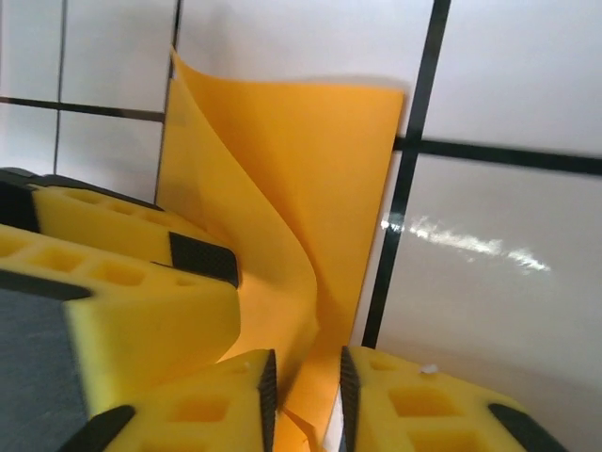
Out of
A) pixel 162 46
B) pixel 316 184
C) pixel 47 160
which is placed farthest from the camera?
pixel 47 160

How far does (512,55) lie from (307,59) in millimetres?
52

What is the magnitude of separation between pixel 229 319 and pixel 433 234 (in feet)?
0.175

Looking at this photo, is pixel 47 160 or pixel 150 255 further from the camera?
pixel 47 160

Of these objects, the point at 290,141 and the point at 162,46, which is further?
the point at 162,46

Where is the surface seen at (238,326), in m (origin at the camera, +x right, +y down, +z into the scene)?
(-0.016, 0.025, 0.095)

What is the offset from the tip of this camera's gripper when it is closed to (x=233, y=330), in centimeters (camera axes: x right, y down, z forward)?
(-1.9, -0.9, 0.1)

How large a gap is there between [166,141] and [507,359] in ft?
0.432

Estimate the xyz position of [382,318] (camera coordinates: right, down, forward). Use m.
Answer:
(0.021, 0.023, 0.095)

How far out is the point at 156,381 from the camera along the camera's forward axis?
0.076m

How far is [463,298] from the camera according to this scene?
3.26 inches

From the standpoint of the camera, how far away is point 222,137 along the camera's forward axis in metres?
0.124

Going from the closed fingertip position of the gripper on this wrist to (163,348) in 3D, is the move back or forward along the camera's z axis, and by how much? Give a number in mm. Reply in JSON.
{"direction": "back", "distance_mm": 17}

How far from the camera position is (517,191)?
76 millimetres

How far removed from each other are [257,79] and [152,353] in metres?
0.084

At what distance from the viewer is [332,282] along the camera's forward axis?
0.101 meters

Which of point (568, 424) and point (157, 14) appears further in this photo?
point (157, 14)

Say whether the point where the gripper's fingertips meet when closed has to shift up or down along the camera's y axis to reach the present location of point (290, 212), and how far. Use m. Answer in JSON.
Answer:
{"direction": "up", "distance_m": 0.040}

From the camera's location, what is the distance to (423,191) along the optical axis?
0.087 meters

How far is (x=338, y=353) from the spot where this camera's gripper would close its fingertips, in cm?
1.2

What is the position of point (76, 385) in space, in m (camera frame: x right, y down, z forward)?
(-0.040, 0.028, 0.066)

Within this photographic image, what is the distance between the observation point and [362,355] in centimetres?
8.3

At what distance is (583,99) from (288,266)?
0.254 ft

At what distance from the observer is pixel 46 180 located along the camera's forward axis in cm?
11.8

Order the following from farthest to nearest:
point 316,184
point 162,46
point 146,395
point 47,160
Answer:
point 47,160 → point 162,46 → point 316,184 → point 146,395

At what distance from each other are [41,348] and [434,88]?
94mm

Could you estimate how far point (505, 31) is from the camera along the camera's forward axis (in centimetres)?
7.6
